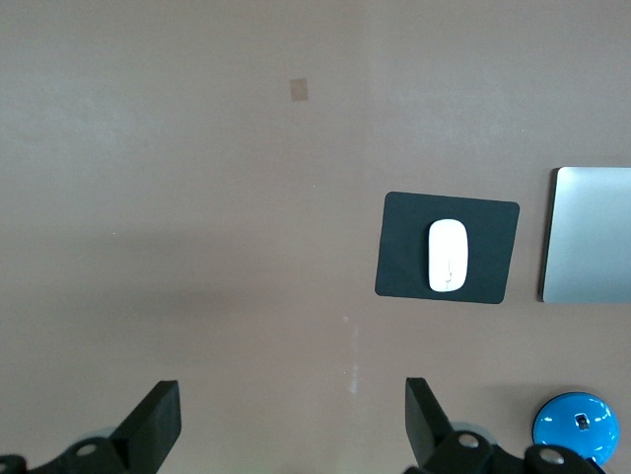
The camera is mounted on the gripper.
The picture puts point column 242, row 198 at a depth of 566 millimetres.
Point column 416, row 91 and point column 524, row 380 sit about 498 millimetres from each other.
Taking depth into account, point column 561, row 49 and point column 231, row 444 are 795 millimetres apart.
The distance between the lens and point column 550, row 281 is 593 millimetres.
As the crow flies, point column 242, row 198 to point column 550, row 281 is 493 millimetres.
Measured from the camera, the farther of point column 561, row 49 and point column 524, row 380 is point column 524, row 380.
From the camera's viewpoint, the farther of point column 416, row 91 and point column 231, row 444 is point column 231, row 444.
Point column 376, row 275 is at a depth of 592 millimetres.
